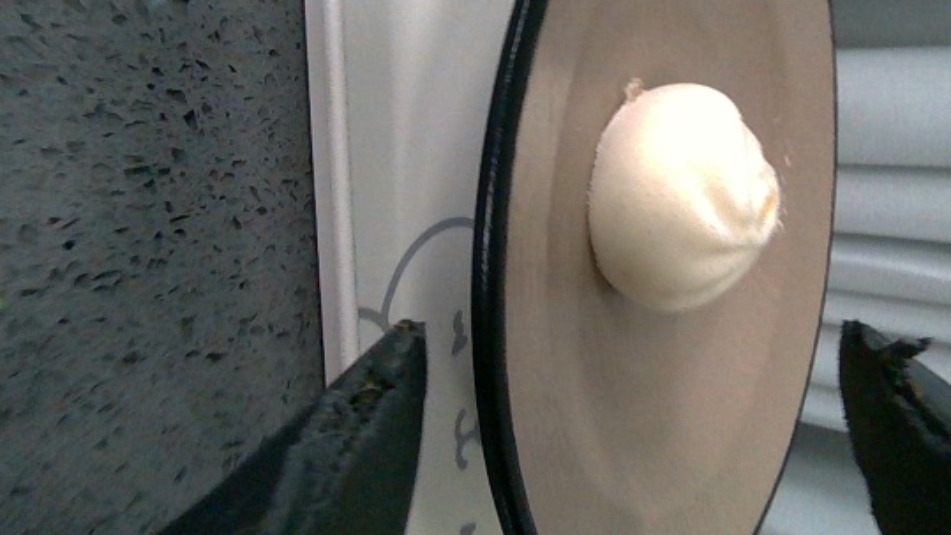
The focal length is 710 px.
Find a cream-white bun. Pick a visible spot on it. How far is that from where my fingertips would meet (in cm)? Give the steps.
Where the fingertips would meet: at (620, 343), depth: about 10.0 cm
Cream-white bun: at (683, 193), depth: about 16.1 cm
Forward = object depth - fingertip depth = 16.1 - 10.0 = 6.1 cm
Right of the fingertips: about 1.9 cm
Down from the fingertips: about -2.1 cm
Distance = sqrt(forward^2 + right^2 + down^2) = sqrt(6.1^2 + 1.9^2 + (-2.1)^2) = 6.7 cm
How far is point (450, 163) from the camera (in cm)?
16.5
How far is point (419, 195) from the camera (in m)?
0.157
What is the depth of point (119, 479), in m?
0.111
